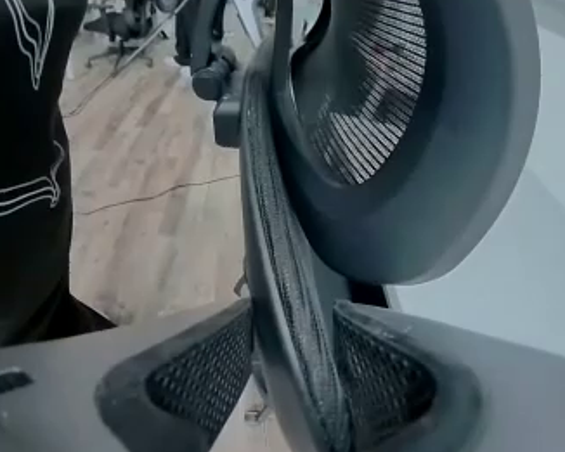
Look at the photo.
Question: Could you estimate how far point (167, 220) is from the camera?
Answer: Around 1.22m

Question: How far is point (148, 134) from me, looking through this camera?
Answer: Around 1.53m

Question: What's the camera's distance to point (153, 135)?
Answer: Around 1.53m

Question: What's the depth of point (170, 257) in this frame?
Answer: Around 1.12m

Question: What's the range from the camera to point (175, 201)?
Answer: Around 1.29m

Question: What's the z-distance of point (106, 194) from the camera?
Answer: Around 1.21m

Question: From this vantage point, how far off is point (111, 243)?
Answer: Around 1.08m

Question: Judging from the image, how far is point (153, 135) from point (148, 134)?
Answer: Around 0.04m

